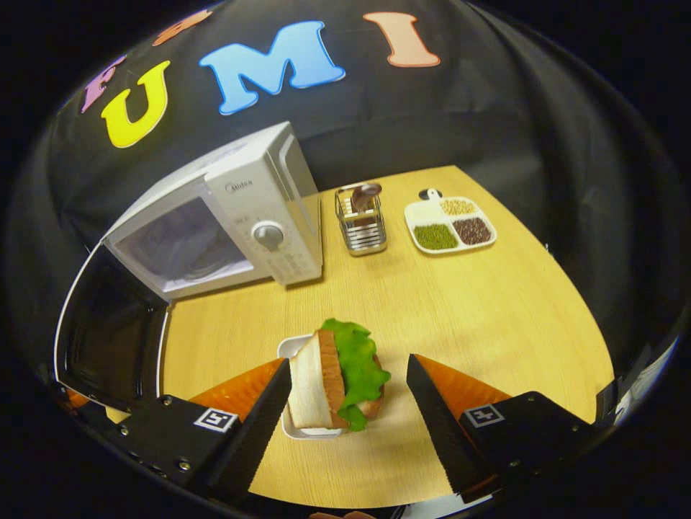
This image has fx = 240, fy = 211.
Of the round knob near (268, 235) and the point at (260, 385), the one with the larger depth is the round knob near (268, 235).
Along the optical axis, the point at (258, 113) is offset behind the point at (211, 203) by 174 mm.
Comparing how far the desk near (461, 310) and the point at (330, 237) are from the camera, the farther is the point at (330, 237).
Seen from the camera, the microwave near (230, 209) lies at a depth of 264 mm.
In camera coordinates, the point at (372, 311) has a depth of 330 mm.
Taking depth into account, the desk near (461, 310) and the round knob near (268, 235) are 292 mm apart.
